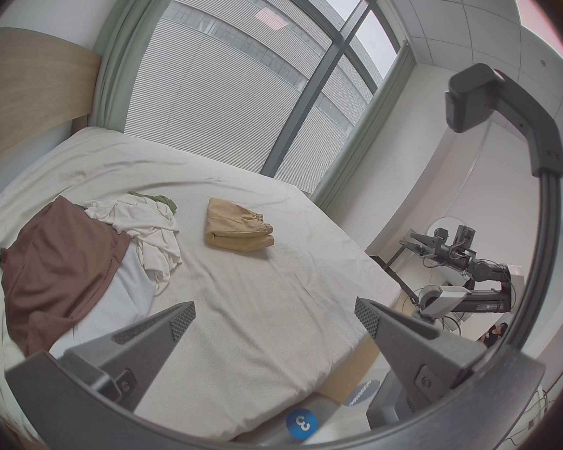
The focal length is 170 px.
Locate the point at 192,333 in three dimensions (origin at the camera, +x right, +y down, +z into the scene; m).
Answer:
(-0.172, 0.216, 0.271)

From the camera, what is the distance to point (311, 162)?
72.33 inches

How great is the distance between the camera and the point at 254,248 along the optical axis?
567 mm

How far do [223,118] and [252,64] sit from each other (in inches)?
20.36

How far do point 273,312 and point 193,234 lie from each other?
0.336m

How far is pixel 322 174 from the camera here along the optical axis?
6.651ft

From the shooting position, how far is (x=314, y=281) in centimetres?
61.7

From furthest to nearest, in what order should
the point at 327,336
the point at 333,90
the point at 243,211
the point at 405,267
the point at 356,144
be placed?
the point at 405,267, the point at 356,144, the point at 333,90, the point at 243,211, the point at 327,336

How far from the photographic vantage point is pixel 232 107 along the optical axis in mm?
1163

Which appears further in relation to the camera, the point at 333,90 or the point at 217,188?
the point at 333,90

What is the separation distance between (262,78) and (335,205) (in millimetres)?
1785

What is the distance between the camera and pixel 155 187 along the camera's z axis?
0.549 meters

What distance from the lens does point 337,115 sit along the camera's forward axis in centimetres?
158.1

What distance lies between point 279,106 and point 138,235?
1.573 metres

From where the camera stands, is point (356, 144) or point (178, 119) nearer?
point (178, 119)

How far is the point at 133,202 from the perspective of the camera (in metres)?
0.398

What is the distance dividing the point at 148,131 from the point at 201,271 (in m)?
1.229

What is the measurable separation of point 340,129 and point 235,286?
6.460 ft

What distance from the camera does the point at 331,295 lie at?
0.598 m

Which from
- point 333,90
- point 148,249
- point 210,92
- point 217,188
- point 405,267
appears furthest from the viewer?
point 405,267

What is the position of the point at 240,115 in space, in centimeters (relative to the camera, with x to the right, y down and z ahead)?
(-33.7, -93.2, 124.2)

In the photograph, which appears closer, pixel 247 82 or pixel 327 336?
pixel 327 336

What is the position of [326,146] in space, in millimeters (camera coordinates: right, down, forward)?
(517, -887, 1788)
